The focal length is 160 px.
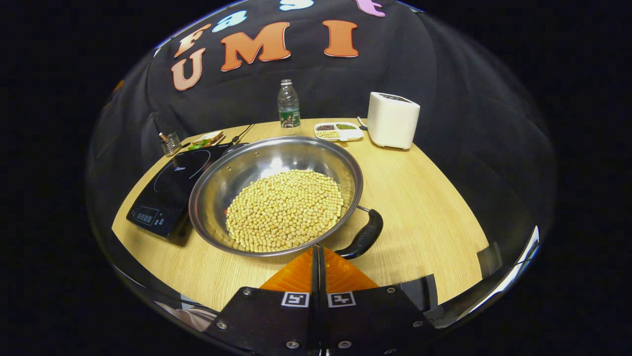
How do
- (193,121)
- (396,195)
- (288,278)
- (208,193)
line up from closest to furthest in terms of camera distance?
(288,278) → (208,193) → (396,195) → (193,121)

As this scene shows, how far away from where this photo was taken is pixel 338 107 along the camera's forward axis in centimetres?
68.7

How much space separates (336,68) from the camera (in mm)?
545

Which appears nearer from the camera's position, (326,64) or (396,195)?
(396,195)

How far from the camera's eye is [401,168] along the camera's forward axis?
33.7 centimetres

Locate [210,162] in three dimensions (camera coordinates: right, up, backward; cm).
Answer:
(-25.4, 5.3, -31.2)

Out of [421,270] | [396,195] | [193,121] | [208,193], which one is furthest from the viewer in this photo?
[193,121]

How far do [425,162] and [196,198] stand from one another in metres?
0.515

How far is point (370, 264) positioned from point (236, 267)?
17.6 cm

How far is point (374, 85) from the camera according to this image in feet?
1.933

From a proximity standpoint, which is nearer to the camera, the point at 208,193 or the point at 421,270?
the point at 421,270

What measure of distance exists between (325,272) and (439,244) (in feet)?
0.658

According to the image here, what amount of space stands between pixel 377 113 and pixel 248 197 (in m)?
0.385

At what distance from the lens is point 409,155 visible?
1.254 feet

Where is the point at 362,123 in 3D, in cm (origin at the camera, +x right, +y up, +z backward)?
(18.5, 26.6, -58.4)

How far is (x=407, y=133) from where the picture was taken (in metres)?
0.363

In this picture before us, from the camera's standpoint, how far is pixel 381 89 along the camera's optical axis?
595mm

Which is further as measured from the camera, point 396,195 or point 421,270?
point 396,195

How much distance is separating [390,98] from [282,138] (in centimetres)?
31.3

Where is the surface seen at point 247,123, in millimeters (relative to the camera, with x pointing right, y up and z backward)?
(-355, 339, -704)

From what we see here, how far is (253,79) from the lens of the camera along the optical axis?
1.799 ft

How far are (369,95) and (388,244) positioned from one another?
0.737 metres

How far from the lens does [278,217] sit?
0.751 feet
